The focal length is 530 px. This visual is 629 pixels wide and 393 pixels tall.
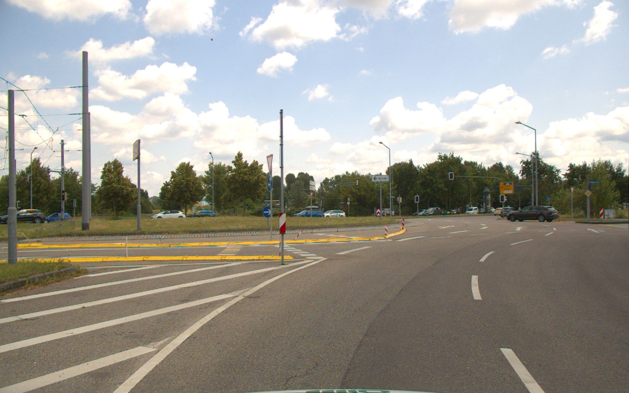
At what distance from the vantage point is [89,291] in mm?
9156

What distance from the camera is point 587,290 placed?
9685 millimetres

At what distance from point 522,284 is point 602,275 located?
8.62 ft

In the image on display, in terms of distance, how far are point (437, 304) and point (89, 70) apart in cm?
2410

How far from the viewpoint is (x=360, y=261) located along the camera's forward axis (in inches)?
553

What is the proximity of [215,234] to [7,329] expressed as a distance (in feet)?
55.5

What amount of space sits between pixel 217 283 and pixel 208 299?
1531mm

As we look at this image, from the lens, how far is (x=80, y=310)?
24.6 feet

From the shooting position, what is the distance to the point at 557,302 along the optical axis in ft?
28.2

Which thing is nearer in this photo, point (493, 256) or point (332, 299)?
point (332, 299)

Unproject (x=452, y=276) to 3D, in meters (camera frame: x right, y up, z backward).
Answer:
(2.85, -1.70, -11.34)

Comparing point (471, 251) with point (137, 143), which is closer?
point (471, 251)

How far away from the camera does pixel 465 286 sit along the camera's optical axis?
397 inches

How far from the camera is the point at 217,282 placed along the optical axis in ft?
33.4

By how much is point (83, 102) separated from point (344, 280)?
20.8 metres

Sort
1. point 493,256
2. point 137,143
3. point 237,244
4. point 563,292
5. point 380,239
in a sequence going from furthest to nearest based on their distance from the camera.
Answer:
point 137,143 > point 380,239 > point 237,244 > point 493,256 > point 563,292

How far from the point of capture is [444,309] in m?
7.89

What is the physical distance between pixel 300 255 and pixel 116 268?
5156mm

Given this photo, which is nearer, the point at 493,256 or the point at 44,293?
the point at 44,293

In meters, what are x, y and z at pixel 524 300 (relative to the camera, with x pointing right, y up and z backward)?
(3.36, -1.68, -8.67)

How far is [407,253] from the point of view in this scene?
1618 centimetres

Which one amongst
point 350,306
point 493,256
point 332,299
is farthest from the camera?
point 493,256

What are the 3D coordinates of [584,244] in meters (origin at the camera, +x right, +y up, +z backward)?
(9.75, -1.79, -19.49)
